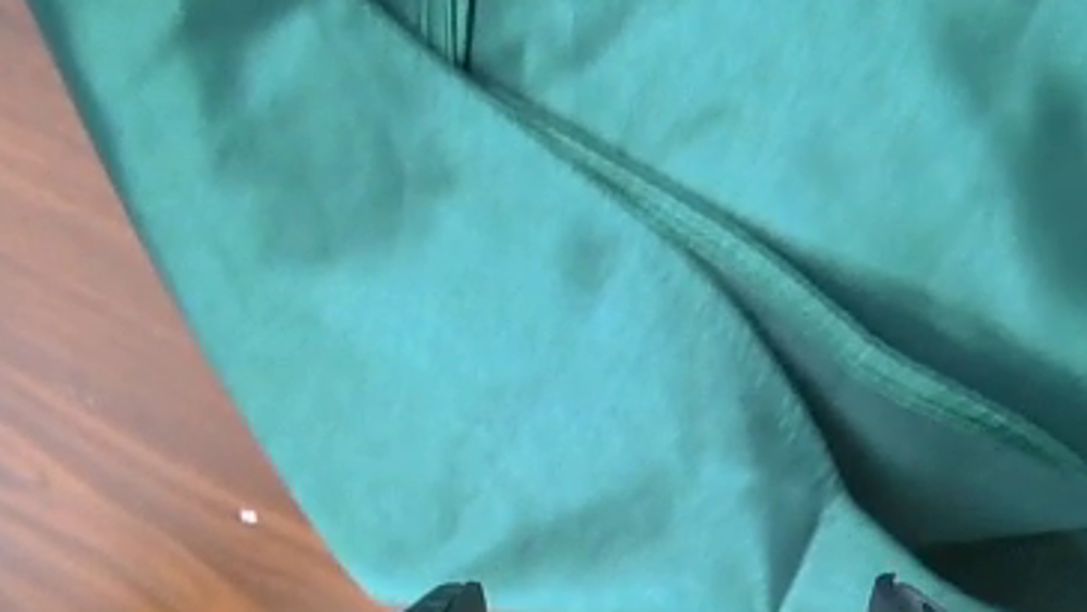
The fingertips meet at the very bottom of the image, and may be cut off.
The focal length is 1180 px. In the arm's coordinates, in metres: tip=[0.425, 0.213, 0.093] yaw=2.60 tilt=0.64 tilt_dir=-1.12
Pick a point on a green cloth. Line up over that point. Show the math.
Green cloth: at (715, 171)
Spot straight below the gripper: (899, 378)
Offset right in the image ~ -0.039 m
Offset up in the image ~ 0.028 m
Image right, in the arm's axes = (cos(yaw), sin(yaw)) = (cos(2.60), sin(2.60)) = (-0.857, 0.516)
Image up, in the arm's axes = (-sin(yaw), cos(yaw)) = (-0.516, -0.857)
Move = offset right * image right + offset up * image up = -0.039 * (-0.857, 0.516) + 0.028 * (-0.516, -0.857) = (0.019, -0.044) m
Target = tip + move = (0.425, 0.213) + (0.019, -0.044) = (0.444, 0.169) m
Length of the move = sqrt(0.019**2 + (-0.044)**2) = 0.048 m
Lined up already (within 0.02 m)? 0.048 >= 0.02, so no
